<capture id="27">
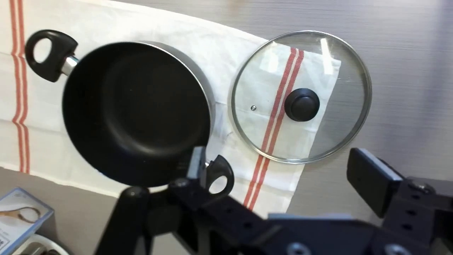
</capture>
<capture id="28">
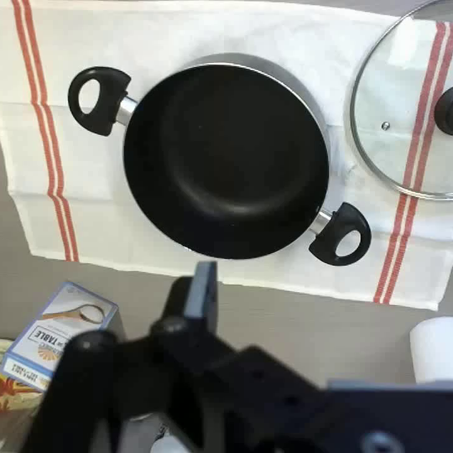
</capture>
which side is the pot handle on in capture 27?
left
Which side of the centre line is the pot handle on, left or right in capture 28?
right
